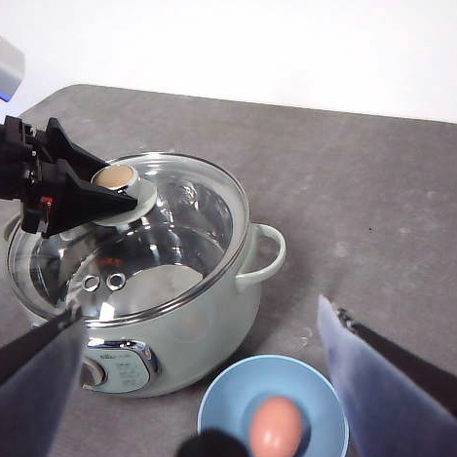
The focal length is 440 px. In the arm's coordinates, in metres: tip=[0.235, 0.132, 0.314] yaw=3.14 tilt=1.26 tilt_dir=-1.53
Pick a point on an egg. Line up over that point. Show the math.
Egg: at (276, 431)
Spot straight below the gripper: below the picture
Offset right in the picture ≈ 0.032 m
Offset up in the picture ≈ 0.091 m
Picture right, in the arm's axes = (cos(yaw), sin(yaw)) = (cos(3.14), sin(3.14)) = (-1.000, 0.002)
Picture up, in the arm's axes = (-sin(yaw), cos(yaw)) = (-0.002, -1.000)
Move = offset right × picture right + offset up × picture up = 0.032 × (-1.000, 0.002) + 0.091 × (-0.002, -1.000) = (-0.032, -0.091) m
New position = tip + move = (0.235, 0.132) + (-0.032, -0.091) = (0.203, 0.041) m
Length of the move = √((-0.032)² + (-0.091)²) = 0.096 m
Lined up before moving (within 0.02 m)? 0.096 ≥ 0.02, so no
